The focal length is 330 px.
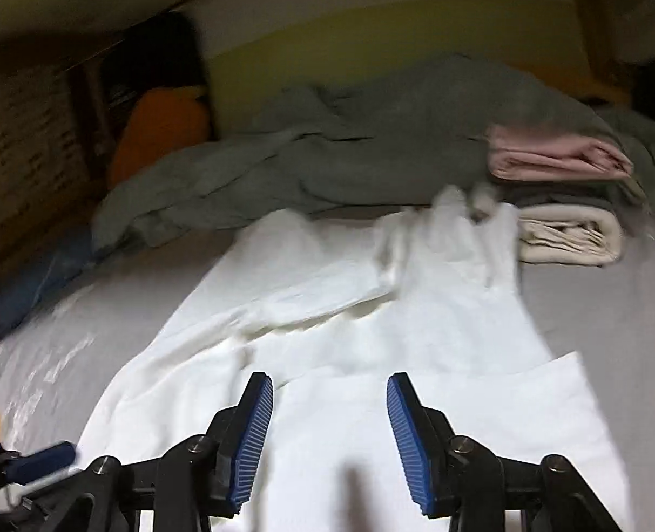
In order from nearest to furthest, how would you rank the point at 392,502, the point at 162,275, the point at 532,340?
the point at 392,502
the point at 532,340
the point at 162,275

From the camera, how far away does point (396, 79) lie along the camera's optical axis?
0.872m

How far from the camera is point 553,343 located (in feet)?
0.666

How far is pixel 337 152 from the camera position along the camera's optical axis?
2.167 feet

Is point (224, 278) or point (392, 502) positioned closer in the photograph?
point (392, 502)

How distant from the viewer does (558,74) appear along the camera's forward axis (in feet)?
2.779

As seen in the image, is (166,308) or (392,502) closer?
(392,502)

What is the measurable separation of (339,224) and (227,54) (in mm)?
1011

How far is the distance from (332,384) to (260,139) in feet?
2.411

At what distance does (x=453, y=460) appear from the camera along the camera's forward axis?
0.068 metres

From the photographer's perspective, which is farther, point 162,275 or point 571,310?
point 162,275

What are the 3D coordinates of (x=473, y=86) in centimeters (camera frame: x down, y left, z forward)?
(-45.6, -35.9, 68.5)

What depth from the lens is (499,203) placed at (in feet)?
1.118

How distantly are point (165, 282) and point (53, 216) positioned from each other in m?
0.935

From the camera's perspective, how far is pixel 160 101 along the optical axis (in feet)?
3.367

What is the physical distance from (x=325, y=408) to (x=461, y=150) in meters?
0.521

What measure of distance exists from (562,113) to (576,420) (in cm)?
59.8

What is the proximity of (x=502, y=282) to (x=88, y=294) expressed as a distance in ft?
2.401

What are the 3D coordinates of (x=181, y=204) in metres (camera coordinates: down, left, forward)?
(-0.168, 0.384, 0.809)

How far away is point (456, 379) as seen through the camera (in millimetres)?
203

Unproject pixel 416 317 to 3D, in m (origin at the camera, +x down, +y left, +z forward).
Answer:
(0.043, -0.076, 0.273)

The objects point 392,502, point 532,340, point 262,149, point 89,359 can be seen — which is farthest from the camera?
point 262,149

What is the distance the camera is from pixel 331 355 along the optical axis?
0.260m
